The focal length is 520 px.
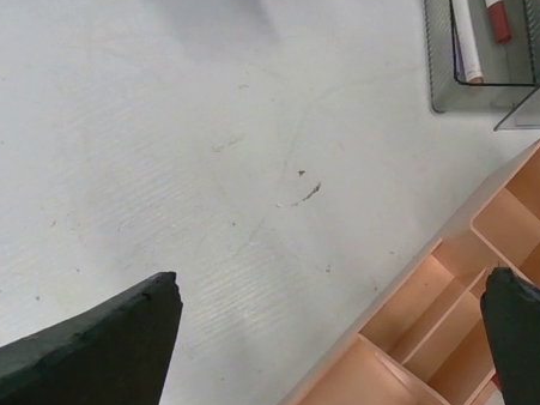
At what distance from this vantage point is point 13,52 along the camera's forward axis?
1.296 ft

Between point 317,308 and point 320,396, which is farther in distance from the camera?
point 317,308

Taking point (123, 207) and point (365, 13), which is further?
point (365, 13)

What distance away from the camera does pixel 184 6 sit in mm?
408

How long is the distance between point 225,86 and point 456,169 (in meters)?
0.183

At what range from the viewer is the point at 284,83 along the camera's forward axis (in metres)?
0.393

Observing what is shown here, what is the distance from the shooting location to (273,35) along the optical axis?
15.88 inches

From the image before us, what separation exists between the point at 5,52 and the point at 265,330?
269 millimetres

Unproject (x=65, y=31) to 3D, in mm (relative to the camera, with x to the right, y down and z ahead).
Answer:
(-147, -123, 400)

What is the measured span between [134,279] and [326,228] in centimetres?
13.3

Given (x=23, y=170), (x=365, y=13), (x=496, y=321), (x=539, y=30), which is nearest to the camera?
(x=496, y=321)

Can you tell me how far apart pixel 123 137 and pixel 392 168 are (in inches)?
7.59

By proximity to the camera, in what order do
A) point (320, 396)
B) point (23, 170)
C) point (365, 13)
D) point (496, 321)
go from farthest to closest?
1. point (365, 13)
2. point (23, 170)
3. point (320, 396)
4. point (496, 321)

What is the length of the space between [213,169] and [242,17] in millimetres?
124

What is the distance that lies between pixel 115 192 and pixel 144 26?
0.128 meters

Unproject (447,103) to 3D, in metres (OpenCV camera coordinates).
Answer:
(0.130, -0.072, 0.368)

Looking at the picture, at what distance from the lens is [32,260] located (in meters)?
0.357

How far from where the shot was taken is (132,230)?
14.28 inches

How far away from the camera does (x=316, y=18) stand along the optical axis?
40.9cm

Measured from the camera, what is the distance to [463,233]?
286 mm

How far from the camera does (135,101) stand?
38.7cm

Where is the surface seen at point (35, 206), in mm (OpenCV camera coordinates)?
(-155, 3, 366)

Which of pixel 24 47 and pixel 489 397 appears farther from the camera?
pixel 24 47
